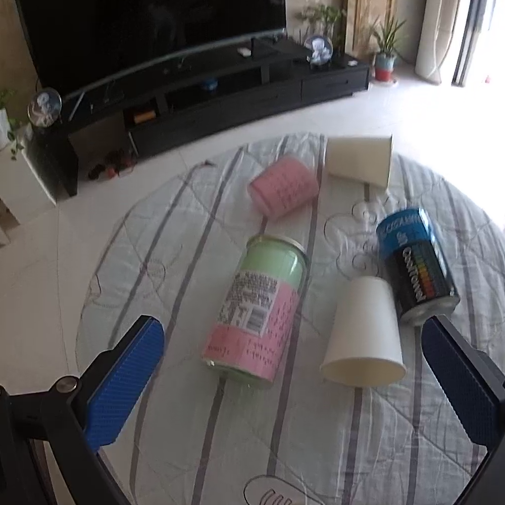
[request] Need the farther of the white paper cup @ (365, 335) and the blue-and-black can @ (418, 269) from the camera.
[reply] The blue-and-black can.
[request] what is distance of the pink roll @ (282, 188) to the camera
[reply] 35.6 cm.
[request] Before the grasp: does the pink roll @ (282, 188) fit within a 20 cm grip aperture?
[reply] Yes.
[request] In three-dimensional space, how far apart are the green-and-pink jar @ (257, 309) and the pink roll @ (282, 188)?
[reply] 15.6 cm.
